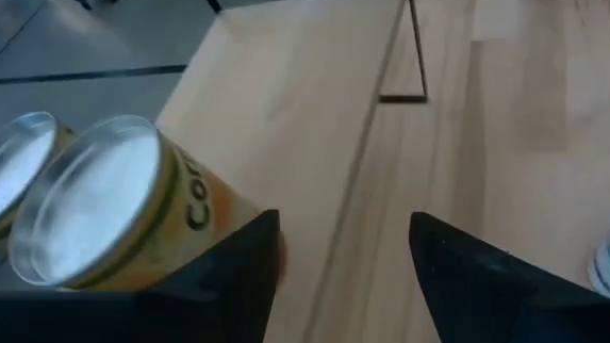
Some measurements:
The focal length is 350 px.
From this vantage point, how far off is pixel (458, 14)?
About 43.1 centimeters from the camera.
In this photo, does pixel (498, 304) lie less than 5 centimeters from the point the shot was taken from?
no
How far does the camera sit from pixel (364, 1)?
Roughly 27.8 centimeters from the viewpoint.
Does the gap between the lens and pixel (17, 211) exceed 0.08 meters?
yes
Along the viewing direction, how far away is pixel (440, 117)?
It's about 36.9 centimeters away.
